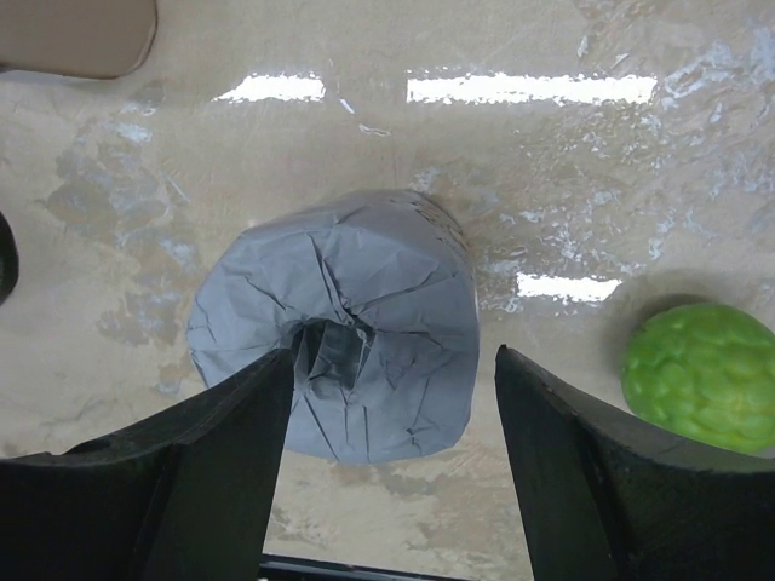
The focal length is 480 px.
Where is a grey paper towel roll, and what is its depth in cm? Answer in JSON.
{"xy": [356, 283], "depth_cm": 16.6}
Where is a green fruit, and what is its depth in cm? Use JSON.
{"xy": [698, 380], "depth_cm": 21.2}
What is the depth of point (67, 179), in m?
0.29
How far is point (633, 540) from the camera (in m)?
0.07
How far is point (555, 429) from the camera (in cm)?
9.4
